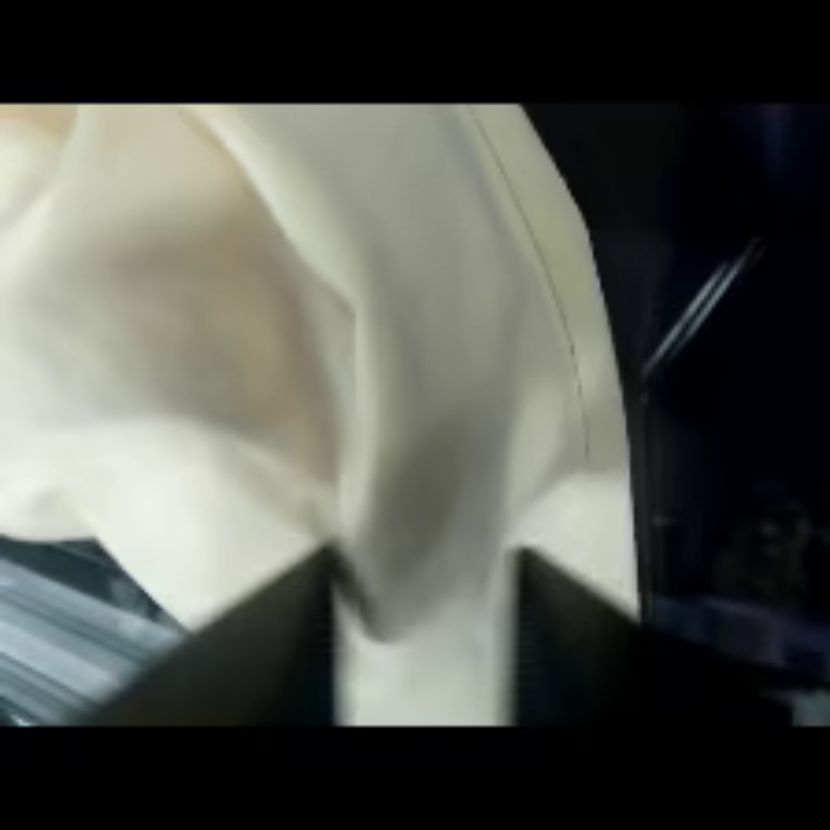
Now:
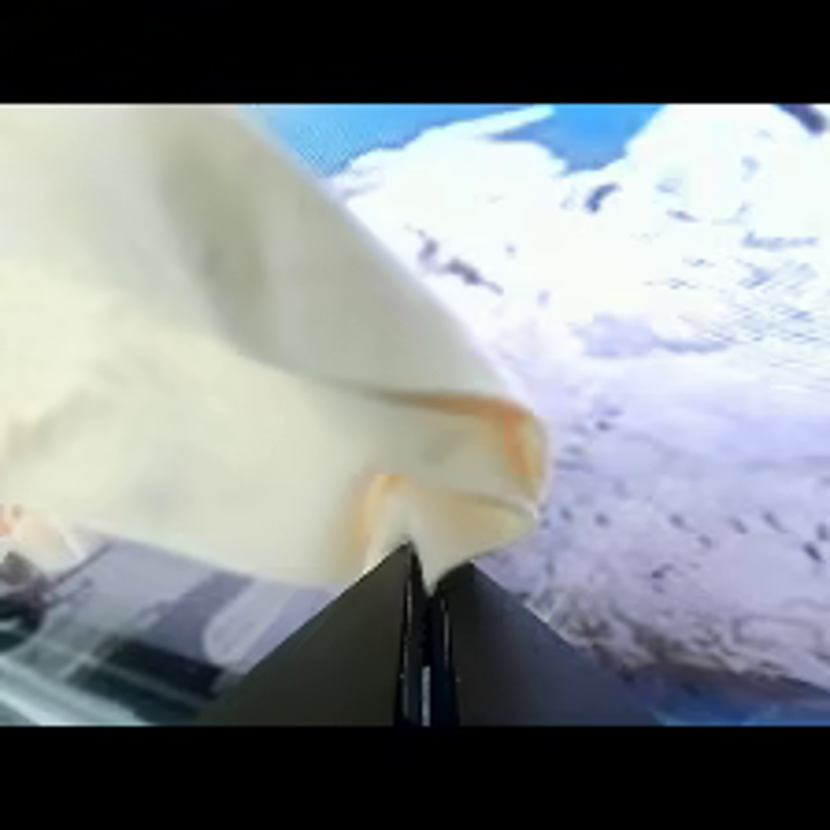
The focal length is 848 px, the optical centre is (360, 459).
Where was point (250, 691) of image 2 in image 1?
on the gripper
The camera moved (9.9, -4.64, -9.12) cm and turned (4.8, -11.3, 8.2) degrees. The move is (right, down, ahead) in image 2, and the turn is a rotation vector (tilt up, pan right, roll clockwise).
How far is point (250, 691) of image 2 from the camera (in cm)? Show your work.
Same point in image 1: it moves with the camera, so can't triangulate
Depth ≈ 11.1 cm
